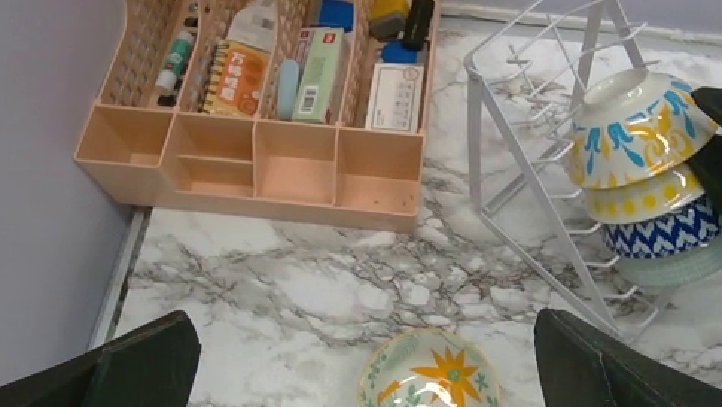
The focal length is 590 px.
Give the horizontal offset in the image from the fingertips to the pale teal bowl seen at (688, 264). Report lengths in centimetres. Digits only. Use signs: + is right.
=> 24.5
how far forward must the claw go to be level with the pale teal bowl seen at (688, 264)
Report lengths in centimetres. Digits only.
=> 20.6
